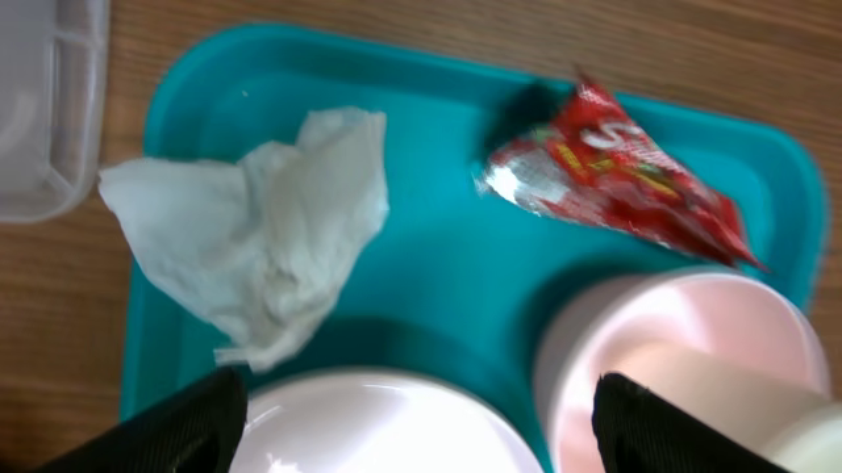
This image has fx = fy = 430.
| Euclidean distance to the red wrapper from fingertips (mm) | 106 |
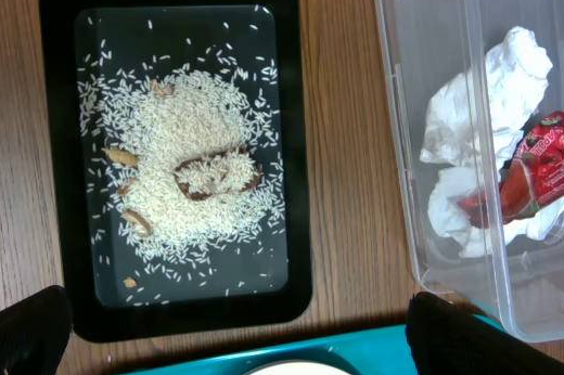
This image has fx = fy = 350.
| Euclidean distance to the red wrapper from fingertips (mm) | 338 |
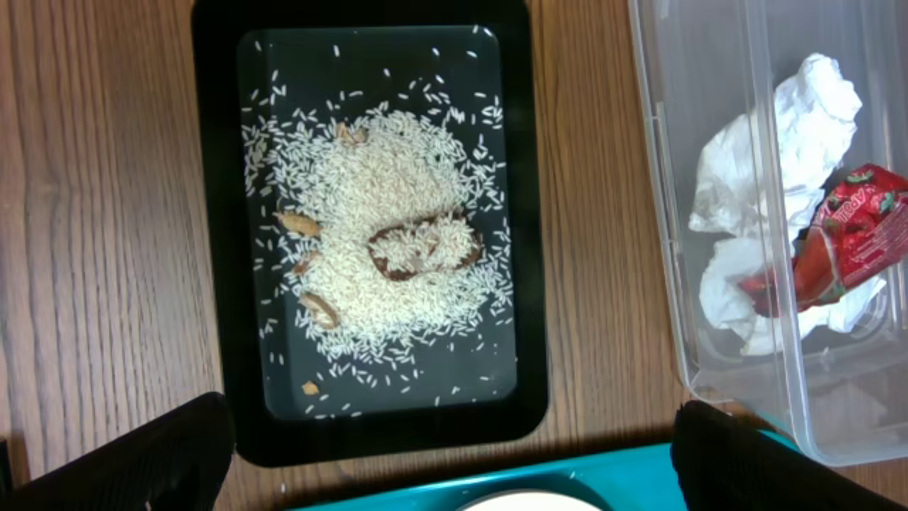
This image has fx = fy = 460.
| Euclidean distance to the red wrapper from fingertips (mm) | 339 |
